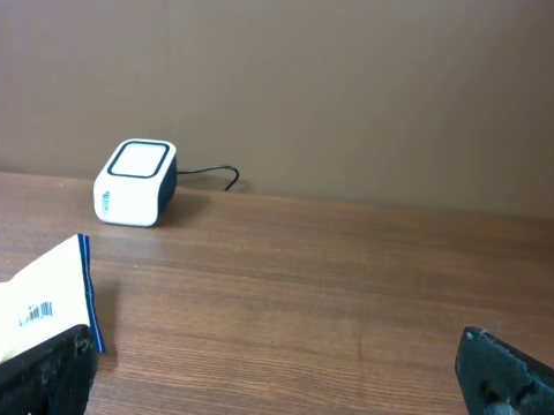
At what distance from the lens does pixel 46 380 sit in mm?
75

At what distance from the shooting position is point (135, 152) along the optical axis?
541 mm

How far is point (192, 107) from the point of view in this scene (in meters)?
0.593

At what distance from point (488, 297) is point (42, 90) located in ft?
2.325

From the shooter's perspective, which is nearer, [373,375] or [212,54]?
[373,375]

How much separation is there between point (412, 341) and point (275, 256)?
0.185 m

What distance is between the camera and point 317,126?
58.7 cm

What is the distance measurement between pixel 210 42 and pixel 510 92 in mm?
443

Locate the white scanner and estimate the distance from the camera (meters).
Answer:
(136,181), 0.496 meters

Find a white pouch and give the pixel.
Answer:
(5, 311)

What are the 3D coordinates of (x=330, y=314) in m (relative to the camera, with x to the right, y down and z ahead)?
(0.054, 0.107, 0.377)

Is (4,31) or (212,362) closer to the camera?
(212,362)

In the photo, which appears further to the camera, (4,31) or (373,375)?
(4,31)

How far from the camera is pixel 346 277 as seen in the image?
0.436m

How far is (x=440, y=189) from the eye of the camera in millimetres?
612

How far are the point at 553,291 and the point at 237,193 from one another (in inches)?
17.77

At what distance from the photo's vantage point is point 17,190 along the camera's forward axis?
1.924 ft

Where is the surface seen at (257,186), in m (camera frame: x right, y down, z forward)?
(-0.032, -0.037, 0.642)

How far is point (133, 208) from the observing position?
1.634 ft

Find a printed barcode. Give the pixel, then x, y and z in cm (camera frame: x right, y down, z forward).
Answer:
[36, 311], at (-21.5, 9.3, 33.2)
